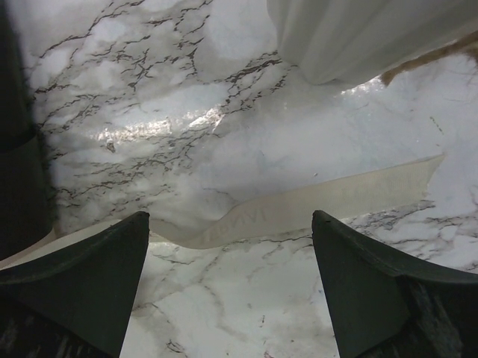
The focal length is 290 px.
**Question:** Please check if the fingers are aligned to the marble located at (173, 115) within 0.015 m. Write 1 for yes and 0 for no.
**Answer:** 0

